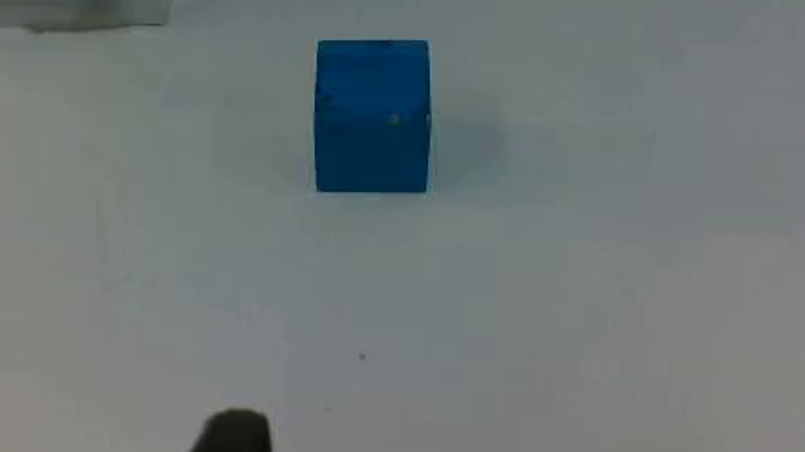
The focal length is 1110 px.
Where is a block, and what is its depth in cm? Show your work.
Location: (374, 114)
Edge pixels: (372, 41), (372, 193)
Size in pixels = 193 - 41 = 152 px
Real size ≈ 6.9 cm
Depth = focal length · real size / size in pixels = 1110 · 6.9 / 152 = 50.4 cm
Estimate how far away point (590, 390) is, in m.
0.444
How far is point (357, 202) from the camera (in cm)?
50.7
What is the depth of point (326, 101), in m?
0.477
